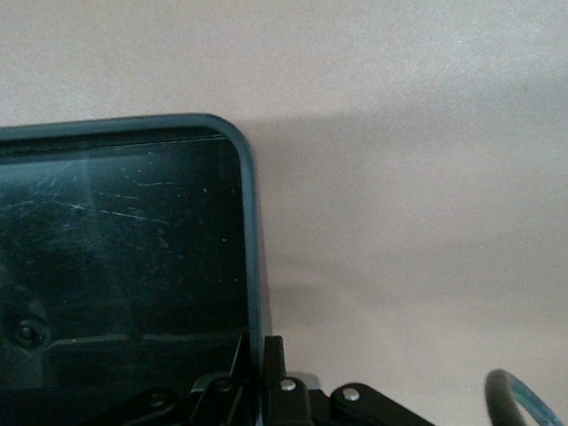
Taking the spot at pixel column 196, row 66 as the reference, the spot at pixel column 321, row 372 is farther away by 5 cm.
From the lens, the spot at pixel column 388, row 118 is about 20 cm away.
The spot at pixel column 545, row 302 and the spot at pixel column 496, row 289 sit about 3 cm from each other.
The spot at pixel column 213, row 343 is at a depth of 21 cm.
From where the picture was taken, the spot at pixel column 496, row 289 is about 23 cm away.
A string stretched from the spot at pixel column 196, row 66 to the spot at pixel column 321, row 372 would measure 20 cm.
